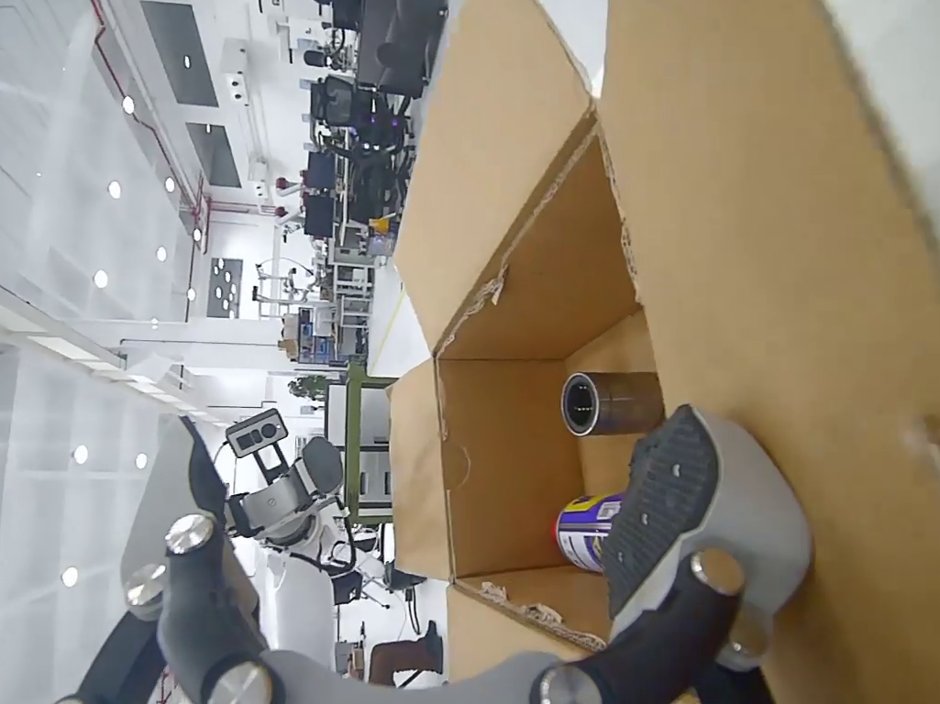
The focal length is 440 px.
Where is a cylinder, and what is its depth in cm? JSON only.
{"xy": [582, 526], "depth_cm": 36.4}
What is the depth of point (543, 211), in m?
0.234
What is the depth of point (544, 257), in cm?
27.7
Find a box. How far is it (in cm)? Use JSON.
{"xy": [546, 211], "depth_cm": 23.4}
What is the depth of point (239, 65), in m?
5.091
